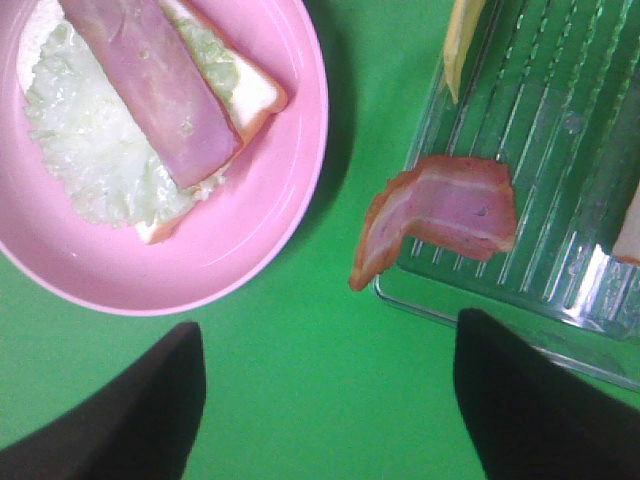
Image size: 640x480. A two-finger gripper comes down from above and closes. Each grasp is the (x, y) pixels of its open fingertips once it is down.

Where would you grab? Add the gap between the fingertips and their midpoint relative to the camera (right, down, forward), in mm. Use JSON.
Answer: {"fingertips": [[360, 329], [404, 119]], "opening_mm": 89, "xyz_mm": [25, 2, 207]}

